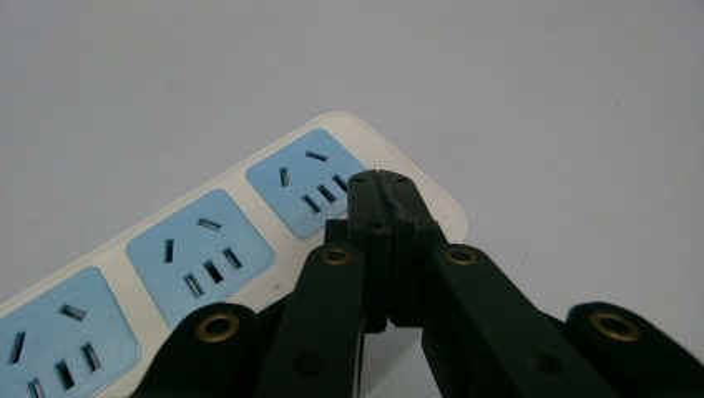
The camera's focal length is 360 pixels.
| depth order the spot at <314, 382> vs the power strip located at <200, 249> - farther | the power strip located at <200, 249> |
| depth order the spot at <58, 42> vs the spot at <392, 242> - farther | the spot at <58, 42> |
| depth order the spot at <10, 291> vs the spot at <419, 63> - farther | the spot at <419, 63> |
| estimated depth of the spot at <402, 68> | 0.196 meters |
